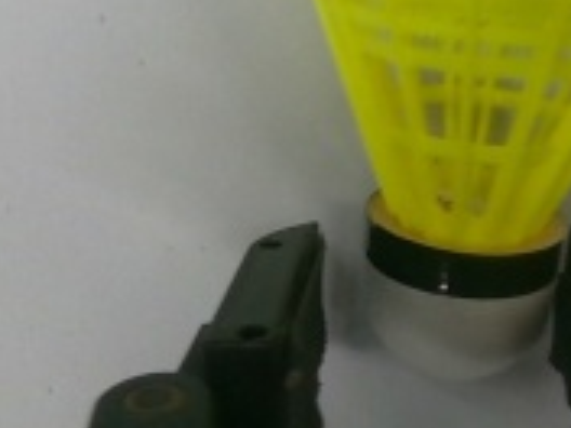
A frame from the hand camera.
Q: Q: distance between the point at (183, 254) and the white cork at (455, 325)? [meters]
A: 0.055 meters
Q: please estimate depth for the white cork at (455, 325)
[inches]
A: 2.9 inches
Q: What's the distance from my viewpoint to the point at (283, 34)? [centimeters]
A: 10.9 centimeters
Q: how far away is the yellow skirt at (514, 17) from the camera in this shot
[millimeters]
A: 55 millimeters
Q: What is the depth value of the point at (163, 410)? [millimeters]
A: 66 millimeters
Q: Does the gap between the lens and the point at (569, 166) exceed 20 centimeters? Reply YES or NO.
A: NO
